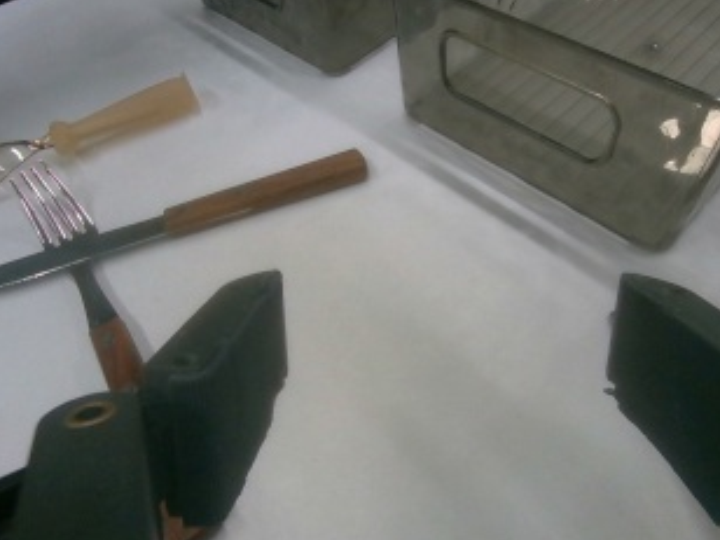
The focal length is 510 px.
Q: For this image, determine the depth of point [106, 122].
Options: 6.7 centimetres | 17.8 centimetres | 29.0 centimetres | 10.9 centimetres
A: 29.0 centimetres
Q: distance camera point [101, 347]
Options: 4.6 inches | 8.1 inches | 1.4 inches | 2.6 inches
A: 8.1 inches
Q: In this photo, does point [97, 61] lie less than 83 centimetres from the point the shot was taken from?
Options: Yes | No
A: Yes
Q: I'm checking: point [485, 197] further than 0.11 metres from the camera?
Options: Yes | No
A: Yes
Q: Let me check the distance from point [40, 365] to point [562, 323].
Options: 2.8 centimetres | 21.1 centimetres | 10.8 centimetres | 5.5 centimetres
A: 21.1 centimetres
